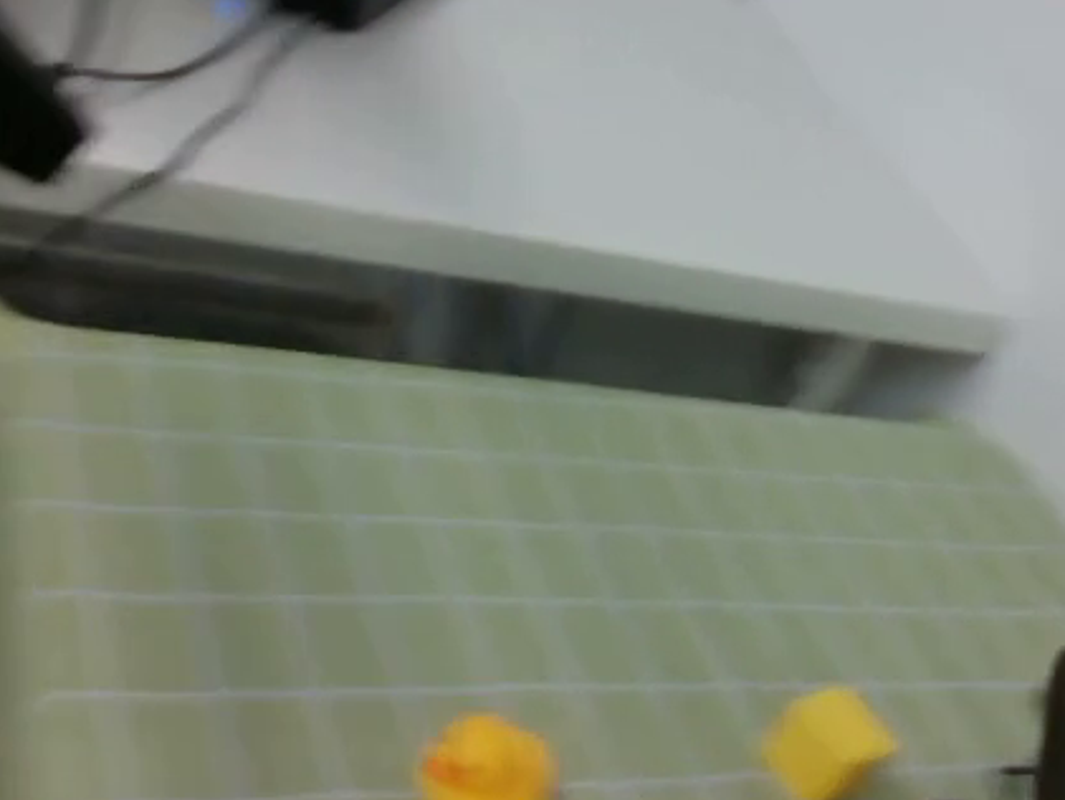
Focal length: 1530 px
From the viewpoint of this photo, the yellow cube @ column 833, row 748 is 63 cm away.
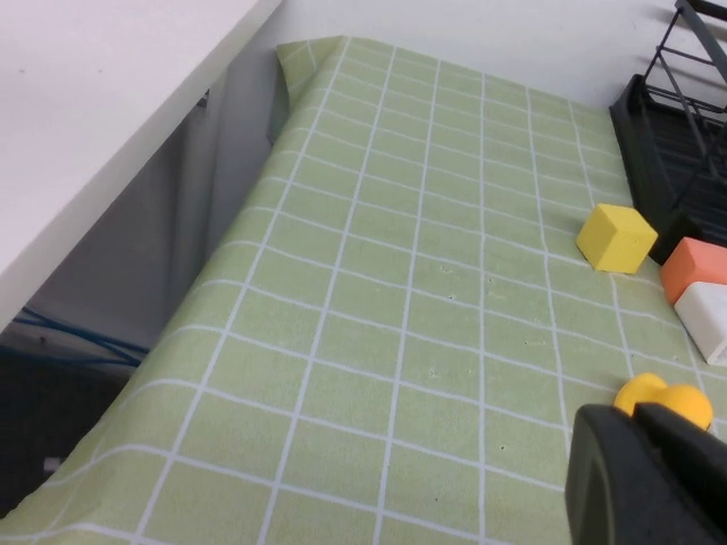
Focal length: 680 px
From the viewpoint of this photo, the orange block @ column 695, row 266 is 47 cm away.
